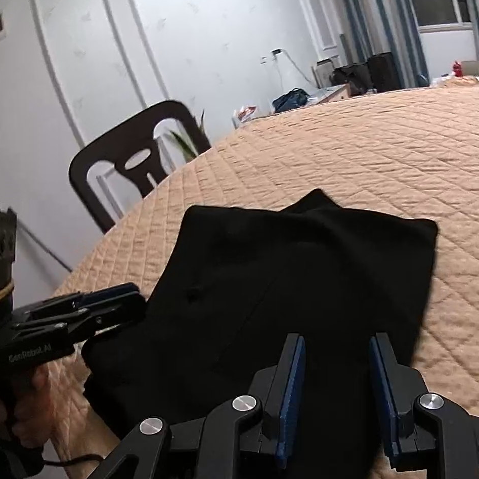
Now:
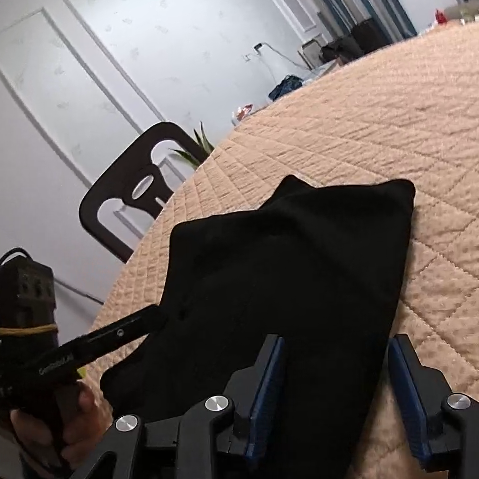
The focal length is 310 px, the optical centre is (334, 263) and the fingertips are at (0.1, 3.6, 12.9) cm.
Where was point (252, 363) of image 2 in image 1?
[275, 362]
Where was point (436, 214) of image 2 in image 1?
[454, 258]
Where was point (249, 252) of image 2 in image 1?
[278, 250]
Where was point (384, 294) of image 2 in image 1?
[412, 317]
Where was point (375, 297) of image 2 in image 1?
[405, 318]
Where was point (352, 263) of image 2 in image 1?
[385, 283]
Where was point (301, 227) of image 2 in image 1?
[338, 239]
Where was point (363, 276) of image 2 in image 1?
[394, 296]
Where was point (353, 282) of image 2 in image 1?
[385, 300]
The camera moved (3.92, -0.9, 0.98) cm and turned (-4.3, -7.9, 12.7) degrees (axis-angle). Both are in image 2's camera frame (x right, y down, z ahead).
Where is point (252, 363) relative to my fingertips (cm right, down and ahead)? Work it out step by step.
In image 1: (275, 362)
Lens distortion: small
Corrected for the turn = (275, 362) rotated by (4.3, 7.9, -12.7) degrees = (339, 342)
Parallax in x = 339 - 252 = 87 px
Pixels from centre = 339 - 334 = 5 px
Depth = (focal length × move right - pixels from centre × move ahead) / parallax = (310 × 3.92 - 5 × 0.98) / 87 = (1215.2 - 4.9) / 87 = 1210.3 / 87 = 13.9 cm
Right of the camera ≈ -4.0 cm
Down from the camera ≈ 4.8 cm
From the fingertips = (right, down, depth) - fingertips = (-4.0, 4.8, 13.9) - (0.1, 3.6, 12.9) = (-4.1, 1.2, 1.0) cm
Between the fingers? maybe
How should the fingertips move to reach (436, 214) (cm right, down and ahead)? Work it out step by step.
In image 1: (454, 258)
Lens distortion: small
Corrected for the turn = (454, 258) rotated by (4.3, 7.9, -12.7) degrees = (500, 200)
Parallax in x = 500 - 436 = 64 px
Pixels from centre = 500 - 334 = 166 px
Depth = (focal length × move right - pixels from centre × move ahead) / parallax = (310 × 3.92 - 166 × 0.98) / 64 = (1215.2 - 162.68) / 64 = 1052.52 / 64 = 16.4 cm
Right of the camera ≈ 5.6 cm
Down from the camera ≈ -2.7 cm
From the fingertips = (right, down, depth) - fingertips = (5.6, -2.7, 16.4) - (0.1, 3.6, 12.9) = (5.5, -6.3, 3.5) cm
Between the fingers? no
